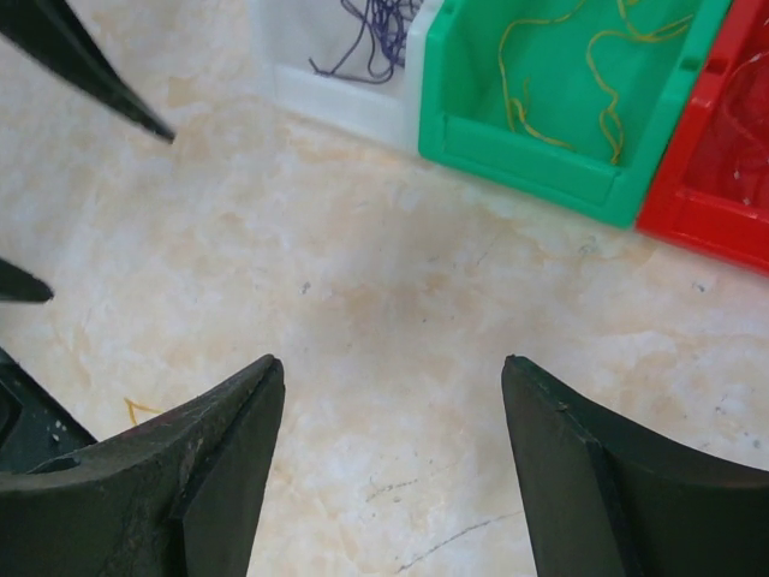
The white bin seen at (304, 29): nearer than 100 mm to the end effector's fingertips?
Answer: nope
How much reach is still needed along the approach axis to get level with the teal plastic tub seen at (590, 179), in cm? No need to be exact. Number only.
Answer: 12
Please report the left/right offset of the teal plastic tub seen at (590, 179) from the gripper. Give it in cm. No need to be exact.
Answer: 9 to the right
